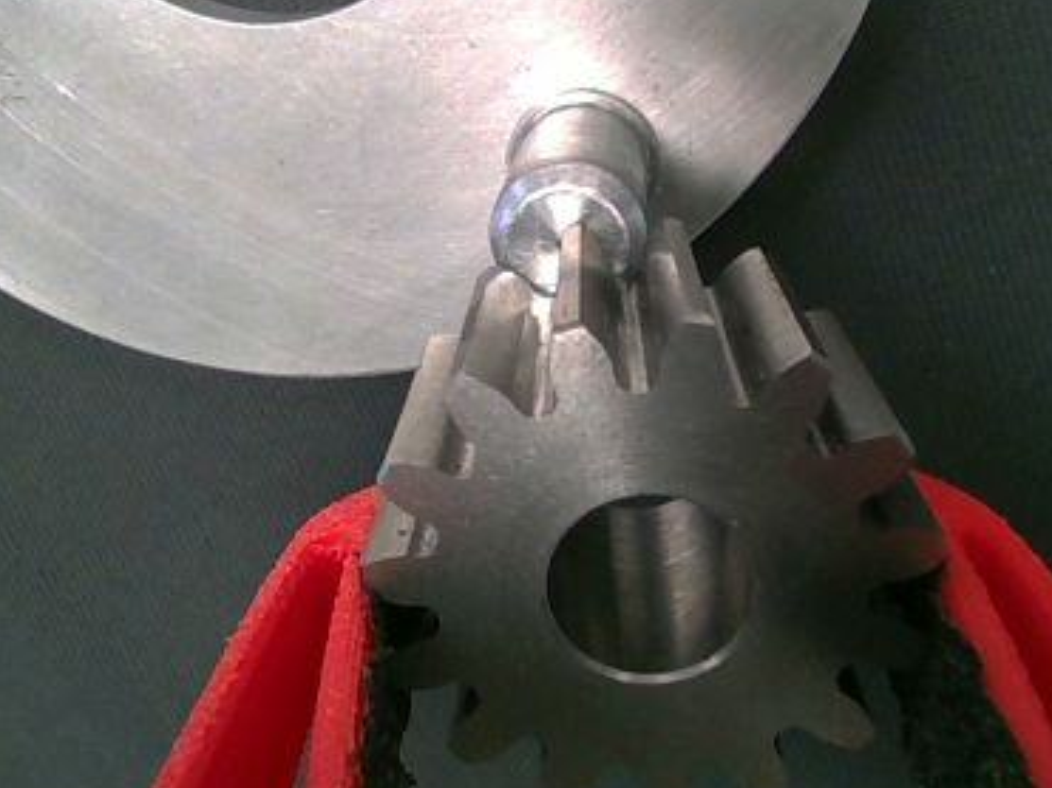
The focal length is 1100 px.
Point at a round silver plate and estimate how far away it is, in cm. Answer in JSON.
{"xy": [253, 191], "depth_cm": 12.5}
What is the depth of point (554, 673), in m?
0.079
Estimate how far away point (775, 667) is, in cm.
7.8
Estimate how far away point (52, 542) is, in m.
0.153
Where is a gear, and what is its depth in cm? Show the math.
Position in the image: (707, 608)
Edges: (399, 432), (891, 613)
Apparent size = √((891 − 399)² + (613 − 432)²) = 524 px
True size ≈ 3.8 cm
Depth = focal length × true size ÷ apparent size = 1100 × 3.8 ÷ 524 = 8.0 cm
